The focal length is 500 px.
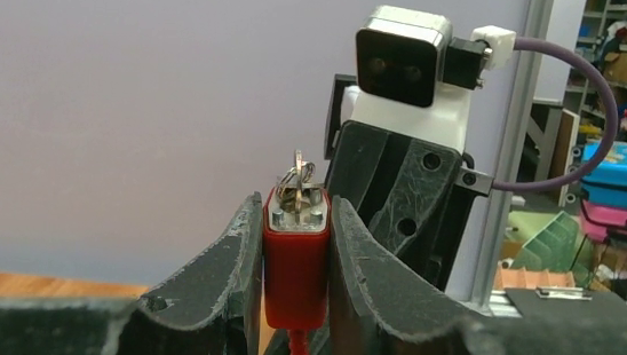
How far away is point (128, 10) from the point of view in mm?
735

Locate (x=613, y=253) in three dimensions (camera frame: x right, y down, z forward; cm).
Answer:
(150.8, 38.0, 251.9)

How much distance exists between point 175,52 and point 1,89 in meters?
0.30

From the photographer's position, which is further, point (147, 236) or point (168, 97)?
point (147, 236)

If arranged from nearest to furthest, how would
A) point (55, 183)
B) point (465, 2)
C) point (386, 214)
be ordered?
point (386, 214) < point (465, 2) < point (55, 183)

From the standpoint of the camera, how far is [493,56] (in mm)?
252

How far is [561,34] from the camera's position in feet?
10.97

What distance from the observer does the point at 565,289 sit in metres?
0.95

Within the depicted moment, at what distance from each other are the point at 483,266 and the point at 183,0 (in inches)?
25.71

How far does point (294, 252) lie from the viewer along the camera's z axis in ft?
0.42

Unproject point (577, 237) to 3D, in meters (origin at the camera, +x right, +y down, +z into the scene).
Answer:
(1.099, 0.249, 2.088)

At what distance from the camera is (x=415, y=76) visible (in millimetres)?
231

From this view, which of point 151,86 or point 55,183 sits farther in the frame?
point 55,183

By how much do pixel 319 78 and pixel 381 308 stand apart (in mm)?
708

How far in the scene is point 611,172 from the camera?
2.45 meters

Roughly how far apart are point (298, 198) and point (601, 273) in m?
2.66

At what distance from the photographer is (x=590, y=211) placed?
8.451ft

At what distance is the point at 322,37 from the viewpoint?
74.2 cm

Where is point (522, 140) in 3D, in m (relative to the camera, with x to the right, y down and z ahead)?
(0.329, -0.059, 0.783)

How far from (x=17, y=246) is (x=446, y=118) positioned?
0.88 meters

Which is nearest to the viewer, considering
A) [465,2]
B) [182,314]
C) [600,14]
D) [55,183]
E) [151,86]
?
[182,314]

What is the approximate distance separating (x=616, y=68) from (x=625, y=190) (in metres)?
3.24

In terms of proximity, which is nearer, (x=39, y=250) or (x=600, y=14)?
(x=39, y=250)
